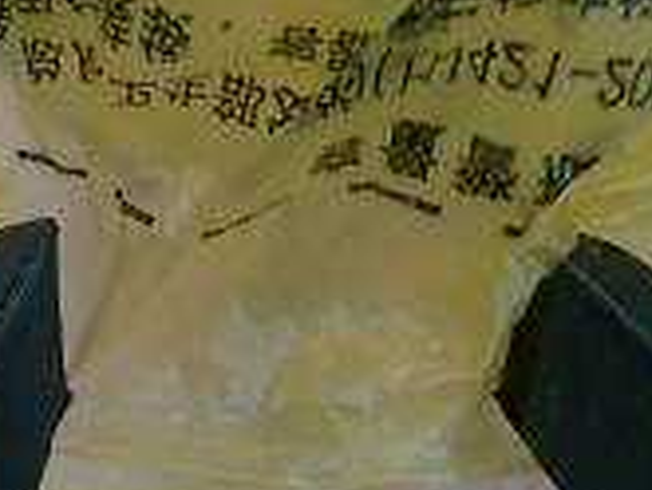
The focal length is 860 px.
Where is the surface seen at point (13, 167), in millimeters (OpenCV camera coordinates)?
(-34, -8, 90)

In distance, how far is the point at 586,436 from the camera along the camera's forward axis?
0.090m

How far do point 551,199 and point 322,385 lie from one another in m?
0.038

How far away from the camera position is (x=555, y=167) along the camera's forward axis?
0.090 m

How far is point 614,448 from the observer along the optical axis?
86 millimetres

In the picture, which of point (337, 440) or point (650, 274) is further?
point (337, 440)

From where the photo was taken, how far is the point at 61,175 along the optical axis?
0.091 metres

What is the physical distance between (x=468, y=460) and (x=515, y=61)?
59 millimetres

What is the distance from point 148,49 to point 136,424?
52 mm

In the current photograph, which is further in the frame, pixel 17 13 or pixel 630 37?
pixel 630 37

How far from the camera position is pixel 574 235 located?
0.098 metres

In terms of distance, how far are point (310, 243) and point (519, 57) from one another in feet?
0.096

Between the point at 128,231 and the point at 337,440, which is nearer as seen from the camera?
the point at 128,231

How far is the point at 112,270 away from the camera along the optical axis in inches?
3.86

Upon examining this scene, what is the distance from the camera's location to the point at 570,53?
89 millimetres

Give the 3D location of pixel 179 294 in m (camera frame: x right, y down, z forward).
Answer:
(-0.018, 0.006, 0.101)

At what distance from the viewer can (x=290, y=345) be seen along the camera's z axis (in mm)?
108

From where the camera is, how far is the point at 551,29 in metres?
0.081

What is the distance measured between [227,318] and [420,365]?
0.96 inches

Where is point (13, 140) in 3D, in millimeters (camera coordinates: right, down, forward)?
(-33, -11, 88)
